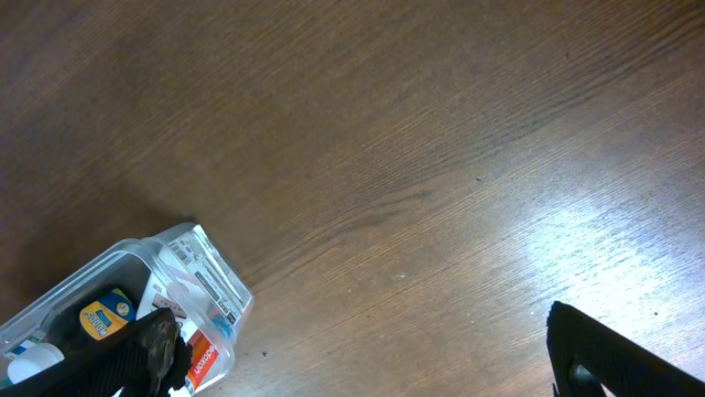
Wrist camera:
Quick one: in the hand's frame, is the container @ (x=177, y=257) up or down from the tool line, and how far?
Move the gripper 9.8 cm down.
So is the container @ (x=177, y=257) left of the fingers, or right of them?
For the container, it's left.
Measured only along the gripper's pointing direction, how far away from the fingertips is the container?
17.7 cm from the fingertips.
